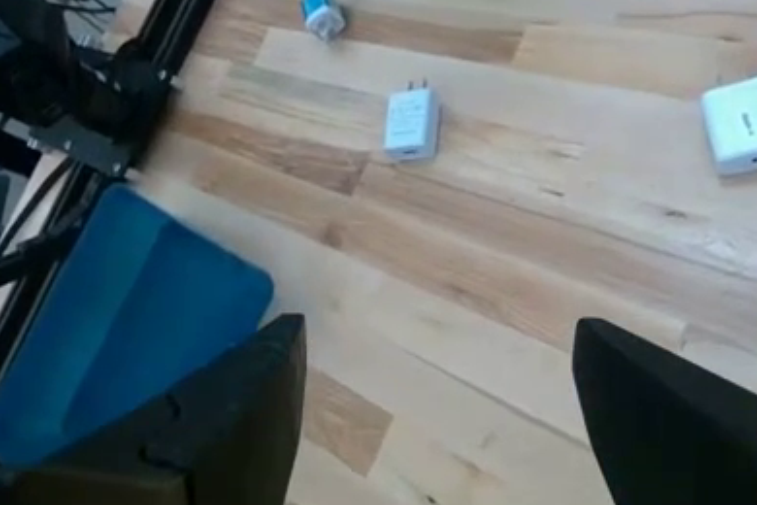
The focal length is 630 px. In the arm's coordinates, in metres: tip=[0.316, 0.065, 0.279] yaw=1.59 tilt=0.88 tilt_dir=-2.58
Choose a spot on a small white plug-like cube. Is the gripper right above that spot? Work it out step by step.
Small white plug-like cube: pixel (742, 105)
Spot straight below the gripper: (684, 431)
Gap right in the picture ≈ 0.059 m
Gap up in the picture ≈ 0.172 m
Picture right, in the arm's axes = (cos(yaw), sin(yaw)) = (cos(1.59), sin(1.59)) = (-0.019, 1.000)
Picture up, in the arm's axes = (-sin(yaw), cos(yaw)) = (-1.000, -0.019)
Move = gap right × picture right + gap up × picture up = 0.059 × (-0.019, 1.000) + 0.172 × (-1.000, -0.019) = (-0.173, 0.056) m
Goal = tip + move = (0.316, 0.065) + (-0.173, 0.056) = (0.143, 0.121) m
Length of the move = √((-0.173)² + 0.056²) = 0.182 m
Lined up (within 0.02 m)? 0.182 ≥ 0.02, so no
